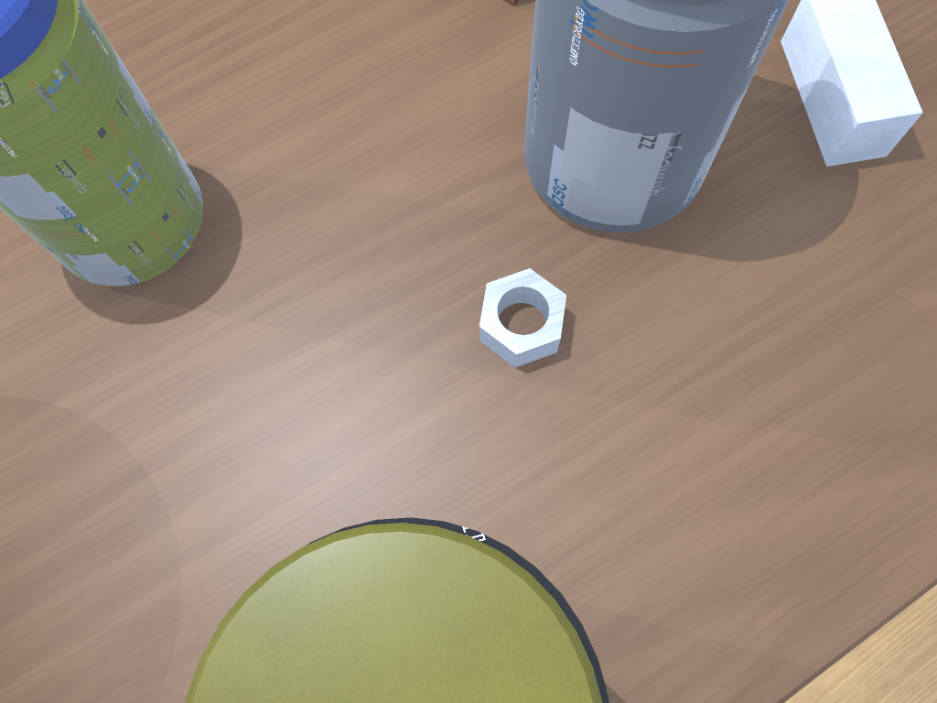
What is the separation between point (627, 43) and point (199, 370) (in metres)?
0.21

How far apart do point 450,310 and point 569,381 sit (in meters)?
0.06

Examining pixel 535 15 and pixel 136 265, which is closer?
pixel 535 15

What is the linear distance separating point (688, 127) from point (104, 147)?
19.5 centimetres

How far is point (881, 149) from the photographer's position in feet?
1.19

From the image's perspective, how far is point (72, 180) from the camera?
0.911ft

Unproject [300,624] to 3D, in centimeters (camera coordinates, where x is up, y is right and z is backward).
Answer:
(-5.4, -3.3, -16.5)

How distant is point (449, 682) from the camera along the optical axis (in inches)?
6.34

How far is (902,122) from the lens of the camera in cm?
34.2

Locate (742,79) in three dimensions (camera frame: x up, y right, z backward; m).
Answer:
(0.088, 0.089, -0.272)

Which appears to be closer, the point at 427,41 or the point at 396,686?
the point at 396,686

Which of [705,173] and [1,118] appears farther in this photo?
[705,173]

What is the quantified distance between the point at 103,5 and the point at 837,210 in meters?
0.35

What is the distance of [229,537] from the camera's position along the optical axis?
1.049 ft

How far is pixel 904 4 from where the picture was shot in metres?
0.40

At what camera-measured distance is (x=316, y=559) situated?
0.17m

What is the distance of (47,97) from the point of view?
24.6 centimetres

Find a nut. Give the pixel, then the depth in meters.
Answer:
(527, 294), 0.340 meters
